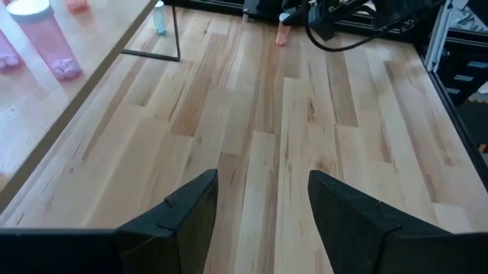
how far sideways is the pink bottle at (40, 33) from the tool tip
Give it in cm.
In the left-right direction, the pink bottle at (40, 33) is displaced from the claw by 16.9 cm left.
The white cap at (23, 12) — how far ahead of the fingertips along the approach axis? Give it in cm.
In the gripper's forward direction, the gap from the tips to the white cap at (23, 12) measures 9.7 cm.
How much further along its pointing direction must the tool tip go to reach the level of the pink bottle at (40, 33)? Give it in cm.
For the fingertips to be even with the pink bottle at (40, 33), the arm must advance 10.8 cm.
